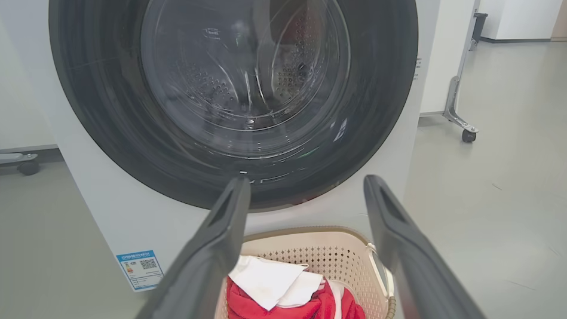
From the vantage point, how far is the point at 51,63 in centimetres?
36.7

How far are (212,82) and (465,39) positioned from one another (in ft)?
3.384

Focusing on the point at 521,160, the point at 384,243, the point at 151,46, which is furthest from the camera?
the point at 521,160

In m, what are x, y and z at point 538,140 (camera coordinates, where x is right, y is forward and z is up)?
(1.017, 1.085, 0.070)

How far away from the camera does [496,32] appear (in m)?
2.677

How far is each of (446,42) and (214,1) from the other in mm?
975

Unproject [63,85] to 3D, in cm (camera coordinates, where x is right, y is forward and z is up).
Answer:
(-27.3, 36.5, 9.1)

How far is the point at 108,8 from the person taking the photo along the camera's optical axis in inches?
13.13

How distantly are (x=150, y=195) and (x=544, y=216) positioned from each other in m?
0.953

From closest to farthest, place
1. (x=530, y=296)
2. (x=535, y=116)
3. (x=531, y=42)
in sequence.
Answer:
(x=530, y=296), (x=535, y=116), (x=531, y=42)

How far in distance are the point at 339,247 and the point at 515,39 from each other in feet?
11.181

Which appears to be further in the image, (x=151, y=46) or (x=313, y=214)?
(x=313, y=214)

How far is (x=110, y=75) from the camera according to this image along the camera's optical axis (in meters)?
0.370

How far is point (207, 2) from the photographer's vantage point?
381mm

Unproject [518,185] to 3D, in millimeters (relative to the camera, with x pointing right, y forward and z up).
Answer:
(726, 861, -84)

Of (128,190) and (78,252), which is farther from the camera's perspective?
(78,252)

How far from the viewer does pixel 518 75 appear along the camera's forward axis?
1.817 meters

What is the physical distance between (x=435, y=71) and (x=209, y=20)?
3.253 feet

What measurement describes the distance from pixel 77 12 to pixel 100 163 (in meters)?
0.218

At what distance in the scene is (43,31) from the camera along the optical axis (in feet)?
1.137

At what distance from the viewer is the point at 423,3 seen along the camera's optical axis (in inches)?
15.35

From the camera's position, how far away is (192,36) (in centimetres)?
40.6

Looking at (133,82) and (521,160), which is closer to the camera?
(133,82)
